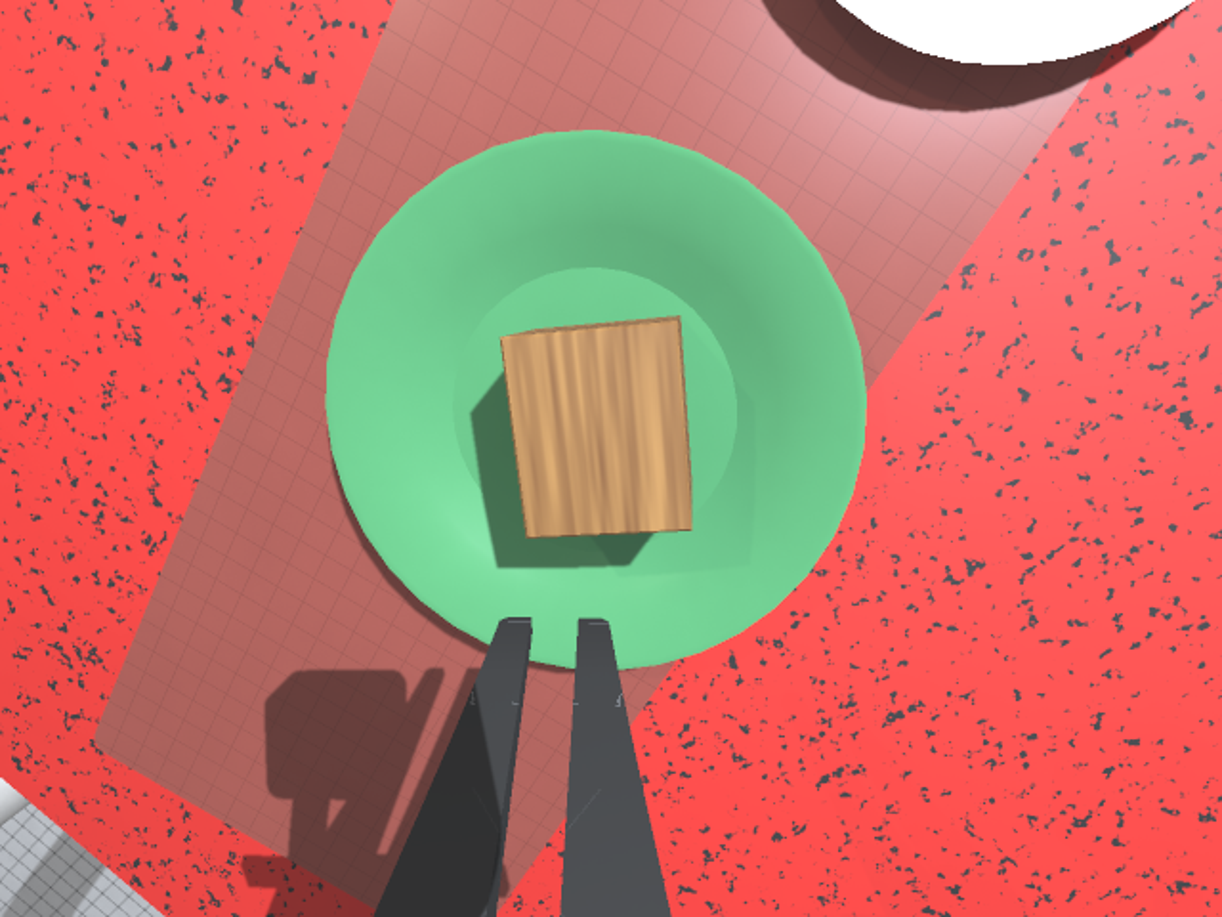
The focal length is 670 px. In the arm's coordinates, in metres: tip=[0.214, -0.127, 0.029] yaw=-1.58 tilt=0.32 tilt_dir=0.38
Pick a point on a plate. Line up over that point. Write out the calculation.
Plate: at (575, 266)
Where the gripper would land: (602, 512)
Offset right in the picture ≈ -0.018 m
Offset up in the picture ≈ 0.077 m
Picture right, in the arm's axes = (cos(yaw), sin(yaw)) = (cos(-1.58), sin(-1.58)) = (-0.009, -1.000)
Picture up, in the arm's axes = (-sin(yaw), cos(yaw)) = (1.000, -0.009)
Move = offset right * picture right + offset up * picture up = -0.018 * (-0.009, -1.000) + 0.077 * (1.000, -0.009) = (0.077, 0.017) m
Target = tip + move = (0.214, -0.127) + (0.077, 0.017) = (0.291, -0.110) m
Distance to move = sqrt(0.077^2 + 0.017^2) = 0.079 m
Lined up already (within 0.02 m)? 0.079 >= 0.02, so no
